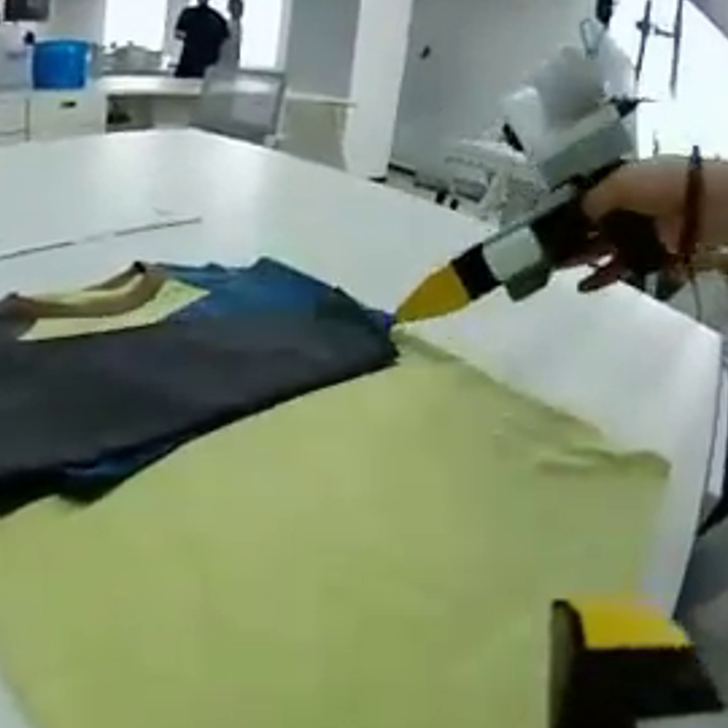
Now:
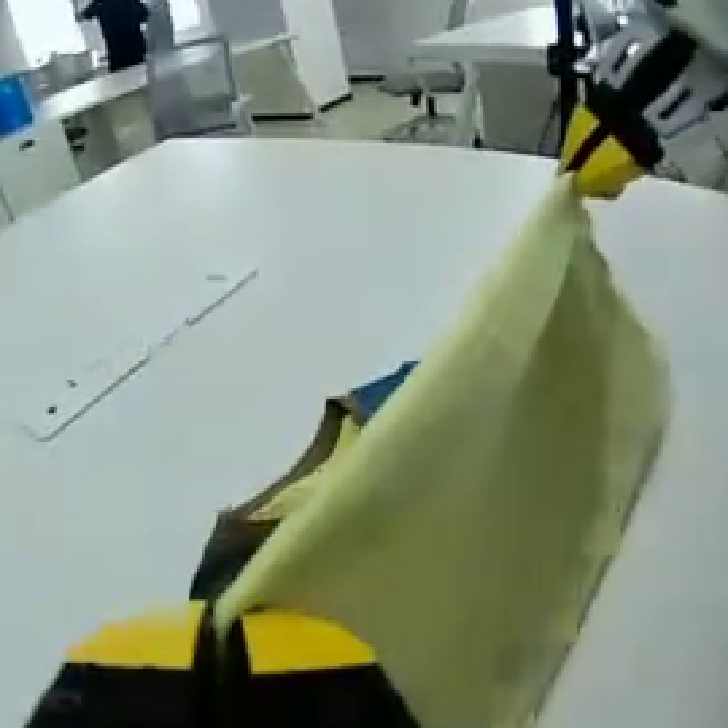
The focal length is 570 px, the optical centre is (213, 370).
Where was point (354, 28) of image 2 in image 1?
[411, 119]
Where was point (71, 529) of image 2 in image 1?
out of view
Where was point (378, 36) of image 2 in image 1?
[430, 133]
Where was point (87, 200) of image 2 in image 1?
[92, 144]
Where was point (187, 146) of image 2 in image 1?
[201, 137]
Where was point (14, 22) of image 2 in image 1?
[107, 2]
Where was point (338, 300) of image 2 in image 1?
[256, 253]
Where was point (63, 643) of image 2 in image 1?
out of view
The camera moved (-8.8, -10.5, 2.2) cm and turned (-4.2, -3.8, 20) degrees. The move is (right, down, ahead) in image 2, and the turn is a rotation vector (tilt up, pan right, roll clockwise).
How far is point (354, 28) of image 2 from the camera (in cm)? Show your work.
Same point in image 1: (411, 119)
Lens distortion: too large to triangulate
Estimated depth: about 454.2 cm
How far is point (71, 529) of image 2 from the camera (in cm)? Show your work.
Same point in image 1: out of view, so can't triangulate
Estimated depth: about 37.9 cm
